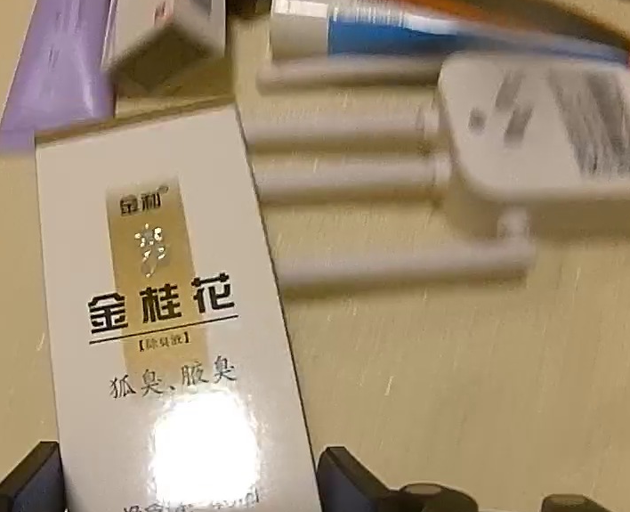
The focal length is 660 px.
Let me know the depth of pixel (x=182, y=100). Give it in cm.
24.7 cm.
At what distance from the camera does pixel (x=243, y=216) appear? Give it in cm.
16.1 cm.
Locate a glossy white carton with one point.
(x=177, y=346)
